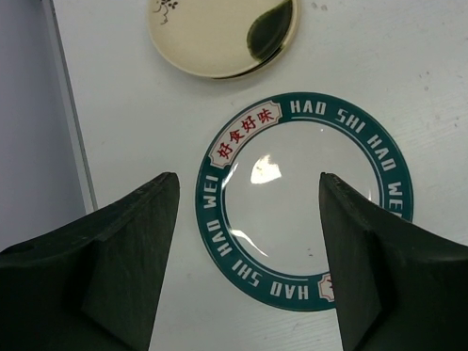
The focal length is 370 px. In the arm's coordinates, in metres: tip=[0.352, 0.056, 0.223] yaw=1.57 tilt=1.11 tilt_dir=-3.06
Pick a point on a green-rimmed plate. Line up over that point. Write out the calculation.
Green-rimmed plate: pixel (304, 200)
Going straight down, the gripper lands at: (295, 205)
Gap right in the image: about 0.010 m
Gap up in the image: about 0.005 m
Image right, in the arm's axes = (cos(yaw), sin(yaw)) = (cos(1.57), sin(1.57)) = (0.001, 1.000)
Image up, in the arm's axes = (-sin(yaw), cos(yaw)) = (-1.000, 0.001)
Move = gap right * image right + gap up * image up = 0.010 * (0.001, 1.000) + 0.005 * (-1.000, 0.001) = (-0.005, 0.010) m
Goal = tip + move = (0.352, 0.056) + (-0.005, 0.010) = (0.347, 0.066) m
Distance to move = sqrt((-0.005)^2 + 0.010^2) = 0.011 m
Lined up before the move (within 0.02 m)? 0.011 < 0.02, so yes
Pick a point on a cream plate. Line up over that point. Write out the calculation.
Cream plate: pixel (224, 12)
Going straight down, the gripper lands at: (295, 205)
Gap right in the image: about -0.067 m
Gap up in the image: about 0.202 m
Image right, in the arm's axes = (cos(yaw), sin(yaw)) = (cos(1.57), sin(1.57)) = (0.001, 1.000)
Image up, in the arm's axes = (-sin(yaw), cos(yaw)) = (-1.000, 0.001)
Move = gap right * image right + gap up * image up = -0.067 * (0.001, 1.000) + 0.202 * (-1.000, 0.001) = (-0.202, -0.067) m
Goal = tip + move = (0.352, 0.056) + (-0.202, -0.067) = (0.150, -0.011) m
Distance to move = sqrt((-0.202)^2 + (-0.067)^2) = 0.213 m
Lined up before the move (within 0.02 m)? 0.213 >= 0.02, so no
